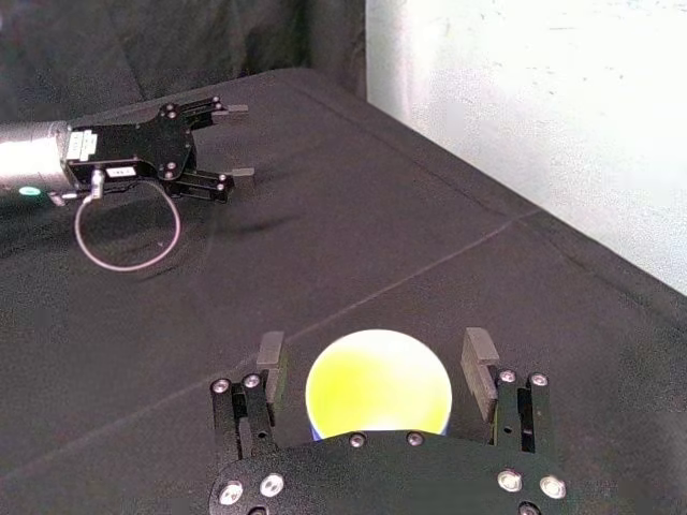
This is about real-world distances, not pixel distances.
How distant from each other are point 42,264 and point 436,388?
415mm

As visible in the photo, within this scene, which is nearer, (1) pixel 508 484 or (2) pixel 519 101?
(1) pixel 508 484

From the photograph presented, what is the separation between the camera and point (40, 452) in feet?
0.92

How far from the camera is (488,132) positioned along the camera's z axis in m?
0.84

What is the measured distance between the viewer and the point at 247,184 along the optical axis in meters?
0.36

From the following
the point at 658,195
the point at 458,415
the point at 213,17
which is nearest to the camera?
the point at 458,415

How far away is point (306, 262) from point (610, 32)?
531 mm

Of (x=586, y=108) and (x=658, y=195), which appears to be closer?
(x=658, y=195)

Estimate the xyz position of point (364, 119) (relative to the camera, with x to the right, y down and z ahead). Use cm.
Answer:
(2.5, -21.4, 62.3)

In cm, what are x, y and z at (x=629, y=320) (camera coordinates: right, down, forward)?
(22.3, 4.4, 33.2)

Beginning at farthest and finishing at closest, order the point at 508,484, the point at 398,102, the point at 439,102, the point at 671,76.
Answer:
the point at 398,102
the point at 439,102
the point at 671,76
the point at 508,484

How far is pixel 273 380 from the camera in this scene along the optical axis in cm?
16.4

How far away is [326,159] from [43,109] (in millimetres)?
486

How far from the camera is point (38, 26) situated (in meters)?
0.61

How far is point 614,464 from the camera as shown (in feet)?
0.84

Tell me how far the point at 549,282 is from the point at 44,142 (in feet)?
1.41

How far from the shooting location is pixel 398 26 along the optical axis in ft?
3.16

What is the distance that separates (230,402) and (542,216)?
38.4 centimetres

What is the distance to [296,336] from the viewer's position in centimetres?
34.0

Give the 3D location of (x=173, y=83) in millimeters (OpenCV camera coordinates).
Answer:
(-301, -314, 726)

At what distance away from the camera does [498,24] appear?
0.72 m

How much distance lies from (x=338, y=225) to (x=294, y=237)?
0.05 m

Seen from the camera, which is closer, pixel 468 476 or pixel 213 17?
pixel 468 476
